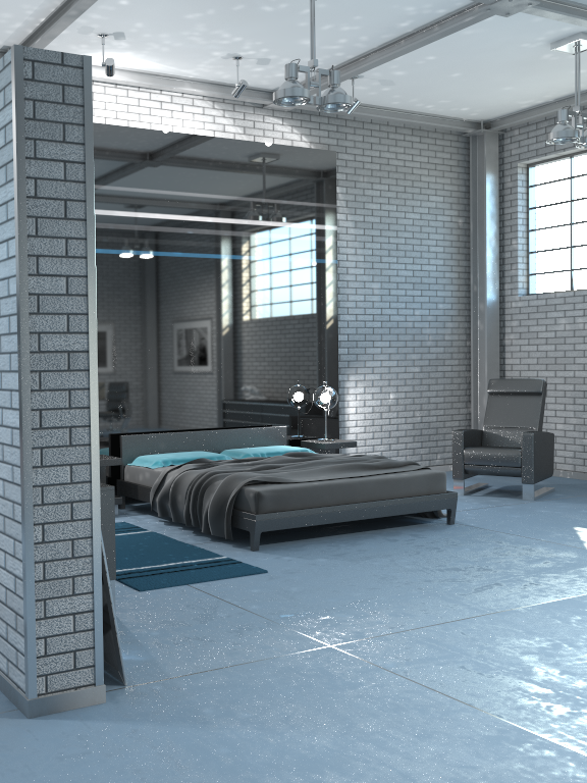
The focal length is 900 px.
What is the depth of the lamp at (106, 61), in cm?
741.8
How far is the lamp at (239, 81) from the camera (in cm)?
802.5
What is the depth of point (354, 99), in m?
8.556
